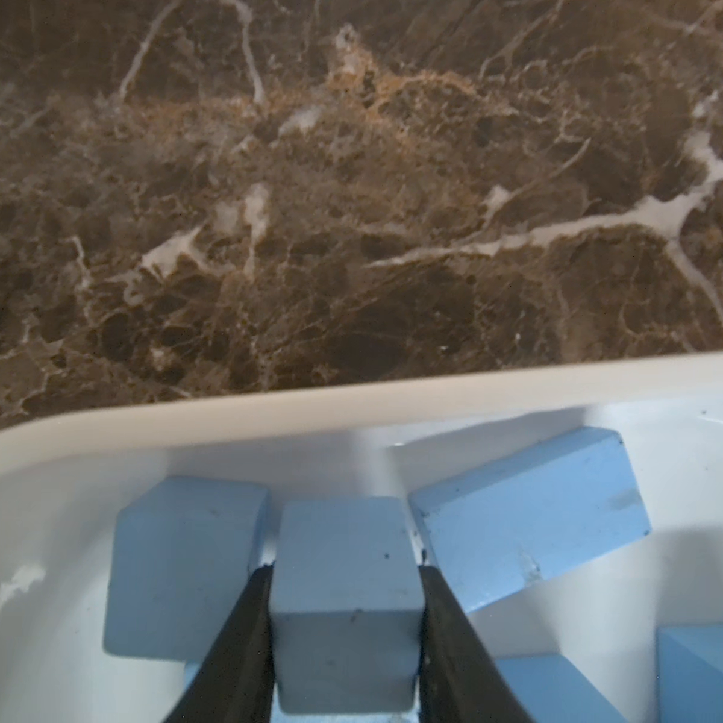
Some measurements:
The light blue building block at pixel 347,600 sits 0.020 m from the gripper's fingertips.
